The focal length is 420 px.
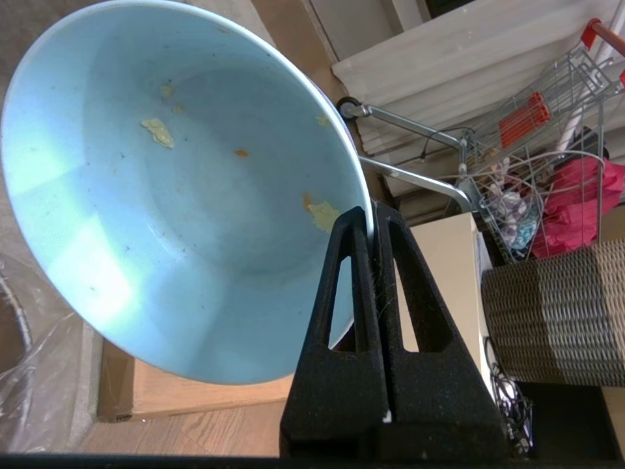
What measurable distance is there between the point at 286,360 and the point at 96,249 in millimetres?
81

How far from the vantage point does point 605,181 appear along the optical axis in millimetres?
1041

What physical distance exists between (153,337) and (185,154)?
0.232ft

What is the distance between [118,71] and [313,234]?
8.5 cm

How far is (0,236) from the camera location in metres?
0.562

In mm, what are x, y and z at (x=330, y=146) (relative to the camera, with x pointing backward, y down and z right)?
(-135, -28, 6)

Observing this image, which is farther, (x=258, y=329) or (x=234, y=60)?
(x=258, y=329)

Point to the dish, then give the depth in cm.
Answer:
(163, 189), 17.0 cm

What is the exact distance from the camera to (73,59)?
12.4 centimetres

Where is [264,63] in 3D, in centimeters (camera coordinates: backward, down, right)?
(-12.4, -5.0, -1.4)

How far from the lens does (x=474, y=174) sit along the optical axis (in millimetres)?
1098

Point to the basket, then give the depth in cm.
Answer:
[594,313], 78.9 cm

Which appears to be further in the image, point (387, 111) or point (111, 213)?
point (387, 111)

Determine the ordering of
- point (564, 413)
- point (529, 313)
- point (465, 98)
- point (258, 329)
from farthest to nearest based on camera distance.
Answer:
point (465, 98)
point (564, 413)
point (529, 313)
point (258, 329)

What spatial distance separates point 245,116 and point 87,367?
59.2cm

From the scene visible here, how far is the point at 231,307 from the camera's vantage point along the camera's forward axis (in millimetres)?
171

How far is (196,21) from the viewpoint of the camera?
10.8 centimetres

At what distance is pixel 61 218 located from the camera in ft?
0.491

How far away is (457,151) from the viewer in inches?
52.89
